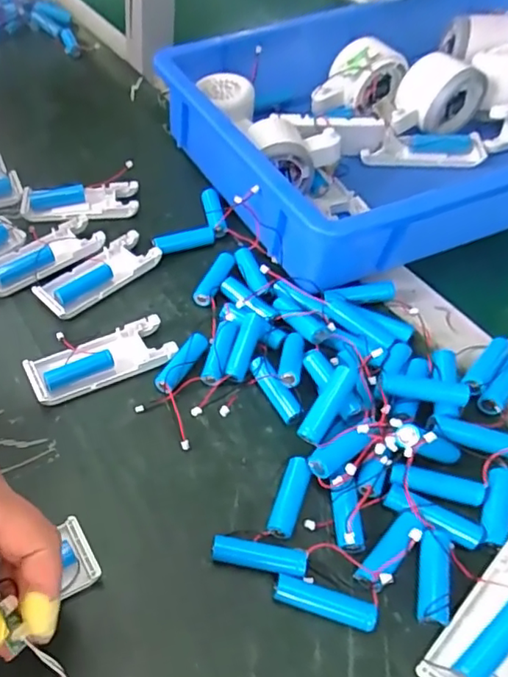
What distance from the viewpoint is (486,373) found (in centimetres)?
40.7

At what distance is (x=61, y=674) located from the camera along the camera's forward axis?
0.705 feet

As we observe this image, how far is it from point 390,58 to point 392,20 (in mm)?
99

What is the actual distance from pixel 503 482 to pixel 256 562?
15.5cm

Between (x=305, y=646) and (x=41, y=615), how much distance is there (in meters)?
0.145

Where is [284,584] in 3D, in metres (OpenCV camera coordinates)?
(0.013, 0.136, 0.298)

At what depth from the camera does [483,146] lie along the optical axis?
0.582 metres

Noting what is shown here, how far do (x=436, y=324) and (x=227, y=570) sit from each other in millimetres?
242

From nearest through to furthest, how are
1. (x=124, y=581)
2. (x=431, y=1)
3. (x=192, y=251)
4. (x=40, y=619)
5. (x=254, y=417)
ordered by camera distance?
1. (x=40, y=619)
2. (x=124, y=581)
3. (x=254, y=417)
4. (x=192, y=251)
5. (x=431, y=1)

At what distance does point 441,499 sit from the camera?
350mm

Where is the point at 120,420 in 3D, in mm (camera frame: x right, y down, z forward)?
(-92, 58, 354)

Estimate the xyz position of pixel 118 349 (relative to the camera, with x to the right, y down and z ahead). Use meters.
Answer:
(-0.104, 0.011, 0.398)

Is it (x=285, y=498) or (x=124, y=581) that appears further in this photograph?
(x=285, y=498)

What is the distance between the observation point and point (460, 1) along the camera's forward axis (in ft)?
2.207

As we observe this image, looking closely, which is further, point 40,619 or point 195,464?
point 195,464

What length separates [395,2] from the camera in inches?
25.11

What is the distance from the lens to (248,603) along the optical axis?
0.296m

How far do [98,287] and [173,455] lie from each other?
0.156 meters

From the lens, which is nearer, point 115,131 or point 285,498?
point 285,498

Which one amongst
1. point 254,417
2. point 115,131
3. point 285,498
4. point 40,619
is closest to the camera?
point 40,619

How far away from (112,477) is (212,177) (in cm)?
33.2

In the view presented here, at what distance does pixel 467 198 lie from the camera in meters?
0.428

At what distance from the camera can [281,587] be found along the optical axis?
297 millimetres
